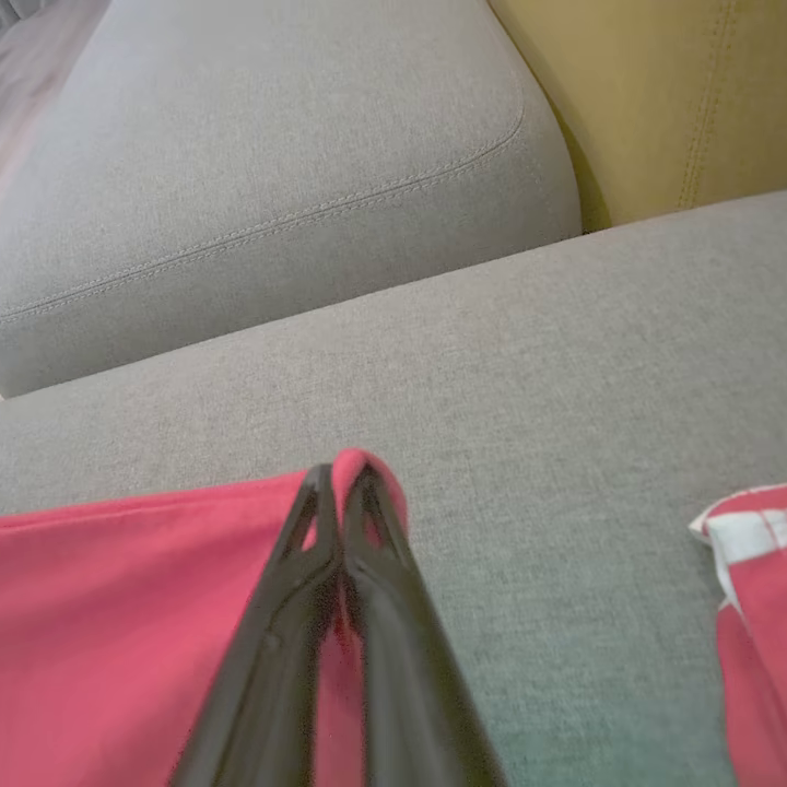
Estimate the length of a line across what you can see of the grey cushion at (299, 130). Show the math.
Real size ≈ 49.7 cm
Edge pixels: (0, 216), (525, 66)
Size in pixels = √((525 - 0)² + (216 - 66)²) = 546 px
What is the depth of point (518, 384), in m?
0.21
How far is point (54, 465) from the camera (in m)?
0.27
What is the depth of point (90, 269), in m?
0.44
